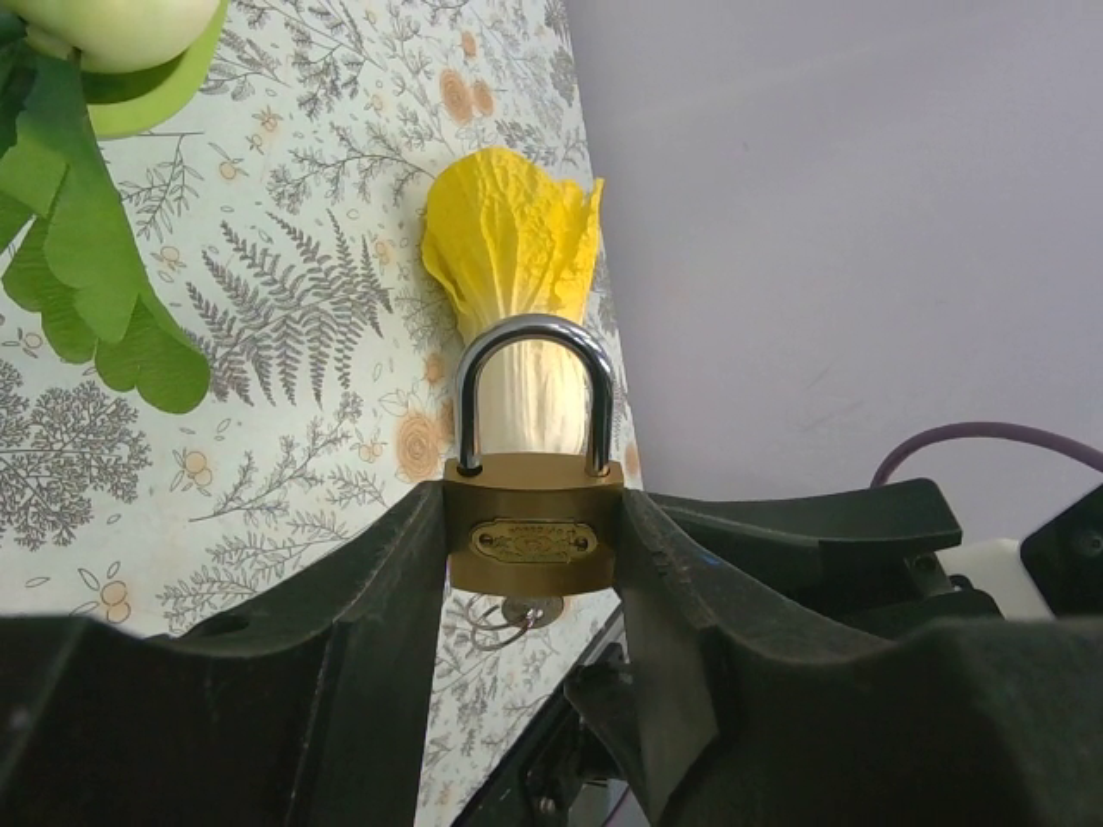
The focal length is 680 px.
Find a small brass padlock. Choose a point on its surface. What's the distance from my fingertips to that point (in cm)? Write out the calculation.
Where the fingertips would meet: at (531, 501), depth ≈ 14.9 cm
Small brass padlock: at (529, 517), depth ≈ 13.2 cm
Ahead = object depth − fingertip depth = 13.2 − 14.9 = -1.7 cm
Right of the fingertips ≈ 0.0 cm
Down from the fingertips ≈ 0.1 cm
Total distance = √(ahead² + right² + down²) = √((-1.7)² + 0.0² + 0.1²) = 1.7 cm
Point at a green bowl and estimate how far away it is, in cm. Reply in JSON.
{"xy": [131, 102], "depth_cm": 19.7}
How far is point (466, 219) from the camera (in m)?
0.410
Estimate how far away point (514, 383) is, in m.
0.430
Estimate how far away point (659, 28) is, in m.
0.683
